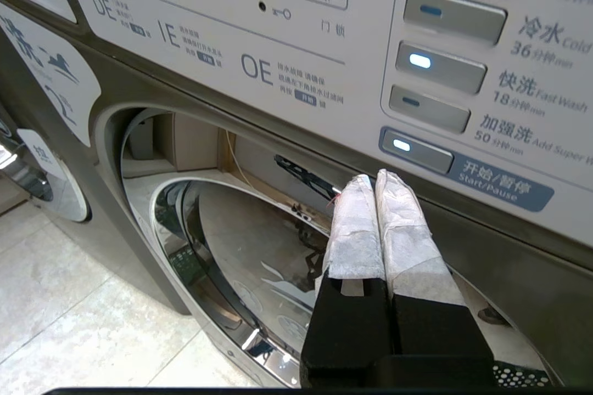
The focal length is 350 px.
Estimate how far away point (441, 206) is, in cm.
15.6
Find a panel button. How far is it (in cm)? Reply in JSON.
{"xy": [451, 70], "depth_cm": 11.2}
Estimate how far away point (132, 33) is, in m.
0.183
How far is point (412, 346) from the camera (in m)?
0.069
